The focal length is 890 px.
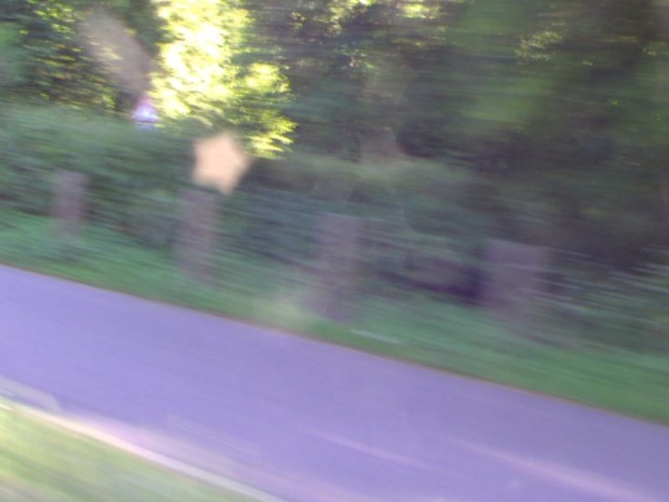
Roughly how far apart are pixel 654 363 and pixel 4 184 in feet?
25.4

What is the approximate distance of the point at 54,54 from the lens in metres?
25.7

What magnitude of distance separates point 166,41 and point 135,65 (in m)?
3.00

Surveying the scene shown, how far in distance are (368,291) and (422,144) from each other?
59.4 feet

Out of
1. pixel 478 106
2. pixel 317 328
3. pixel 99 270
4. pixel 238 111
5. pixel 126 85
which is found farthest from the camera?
pixel 126 85

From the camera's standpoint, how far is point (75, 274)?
349 inches

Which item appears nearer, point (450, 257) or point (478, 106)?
point (478, 106)

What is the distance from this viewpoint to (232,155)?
10.8m

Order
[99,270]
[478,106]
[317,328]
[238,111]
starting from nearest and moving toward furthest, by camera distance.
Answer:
[478,106]
[317,328]
[99,270]
[238,111]

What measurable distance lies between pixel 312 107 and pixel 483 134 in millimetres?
2029

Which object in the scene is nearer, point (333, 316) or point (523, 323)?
point (333, 316)

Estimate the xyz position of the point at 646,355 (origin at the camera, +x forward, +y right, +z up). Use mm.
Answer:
(7305, 2513, -797)

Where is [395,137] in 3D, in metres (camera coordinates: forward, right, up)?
(25.44, 1.76, 3.13)

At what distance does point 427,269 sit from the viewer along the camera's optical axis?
8.37m

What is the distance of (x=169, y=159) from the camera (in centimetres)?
1093

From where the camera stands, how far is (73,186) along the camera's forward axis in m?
9.20

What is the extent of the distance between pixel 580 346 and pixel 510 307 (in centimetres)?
101

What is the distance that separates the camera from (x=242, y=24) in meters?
10.7

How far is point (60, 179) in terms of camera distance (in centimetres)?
1048

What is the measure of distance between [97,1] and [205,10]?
36.9ft

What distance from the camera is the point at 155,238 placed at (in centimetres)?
955

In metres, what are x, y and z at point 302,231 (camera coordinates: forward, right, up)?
(9.15, -0.33, 0.20)

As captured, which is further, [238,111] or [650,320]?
[238,111]
